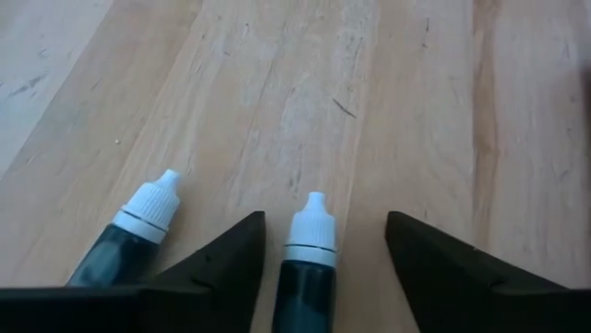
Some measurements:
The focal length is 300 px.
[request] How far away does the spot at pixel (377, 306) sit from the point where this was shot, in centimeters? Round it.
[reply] 10 centimeters
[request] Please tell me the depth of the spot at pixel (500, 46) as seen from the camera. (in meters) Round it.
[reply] 0.13 meters
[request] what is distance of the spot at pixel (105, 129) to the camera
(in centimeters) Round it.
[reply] 12 centimeters
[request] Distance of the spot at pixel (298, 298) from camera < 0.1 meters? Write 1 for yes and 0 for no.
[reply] 1
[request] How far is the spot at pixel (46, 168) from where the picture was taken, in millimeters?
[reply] 116 millimeters
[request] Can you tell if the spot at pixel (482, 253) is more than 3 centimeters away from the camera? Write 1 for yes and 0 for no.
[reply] 1
